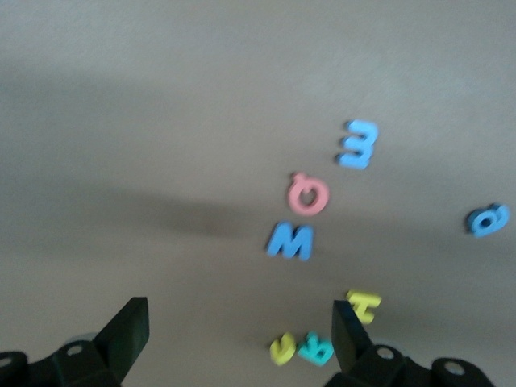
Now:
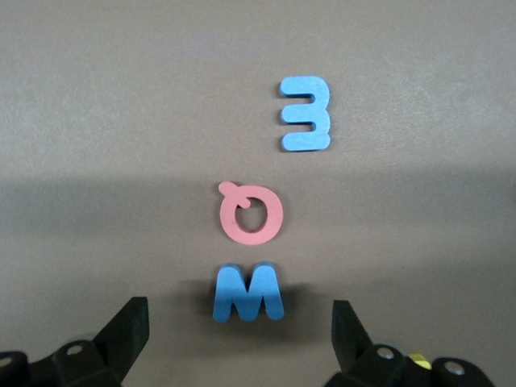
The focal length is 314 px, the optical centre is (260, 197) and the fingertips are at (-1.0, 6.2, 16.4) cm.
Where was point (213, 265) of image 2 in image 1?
[275, 221]
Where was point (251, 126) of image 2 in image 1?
[323, 144]
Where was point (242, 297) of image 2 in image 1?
[288, 243]
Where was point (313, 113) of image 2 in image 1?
[363, 145]
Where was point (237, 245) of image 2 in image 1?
[294, 212]
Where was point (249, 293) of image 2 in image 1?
[293, 242]
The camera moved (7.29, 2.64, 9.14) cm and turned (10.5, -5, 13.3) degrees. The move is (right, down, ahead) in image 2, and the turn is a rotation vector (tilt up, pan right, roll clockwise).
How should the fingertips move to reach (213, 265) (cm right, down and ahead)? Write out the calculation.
Match in image 1: (275, 221)
Lens distortion: small
With the camera's turn undone = (275, 221) rotated by (-10.5, 5, -13.3) degrees = (316, 273)
Parallax in x = 316 − 213 = 103 px
Pixels from centre = 316 − 260 = 56 px
Depth = (focal length × move right − pixels from centre × move ahead) ÷ parallax = (314 × 7.29 − 56 × 9.14) ÷ 103 = (2289.06 − 511.84) ÷ 103 = 1777.22 ÷ 103 = 17.3 cm
Right of the camera = (x − centre x) × depth ÷ focal length = (213 − 260) × 17.3 ÷ 314 = -2.6 cm
Down from the camera = (y − centre y) × depth ÷ focal length = (265 − 197) × 17.3 ÷ 314 = 3.7 cm
Offset = (right, down, depth) − fingertips = (-2.6, 3.7, 17.3) − (-1.0, 6.2, 16.4) = (-1.6, -2.5, 0.9) cm
Between the fingers? no
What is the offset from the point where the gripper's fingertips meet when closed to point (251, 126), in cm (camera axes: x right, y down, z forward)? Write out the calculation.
Match in image 1: (323, 144)
Lens distortion: small
With the camera's turn undone = (323, 144) rotated by (-10.5, 5, -13.3) degrees = (343, 185)
Parallax in x = 343 − 251 = 92 px
Pixels from centre = 343 − 260 = 83 px
Depth = (focal length × move right − pixels from centre × move ahead) ÷ parallax = (314 × 7.29 − 83 × 9.14) ÷ 92 = (2289.06 − 758.62) ÷ 92 = 1530.44 ÷ 92 = 16.6 cm
Right of the camera = (x − centre x) × depth ÷ focal length = (251 − 260) × 16.6 ÷ 314 = -0.5 cm
Down from the camera = (y − centre y) × depth ÷ focal length = (126 − 197) × 16.6 ÷ 314 = -3.8 cm
Offset = (right, down, depth) − fingertips = (-0.5, -3.8, 16.6) − (-1.0, 6.2, 16.4) = (0.5, -10.0, 0.2) cm
Between the fingers? no
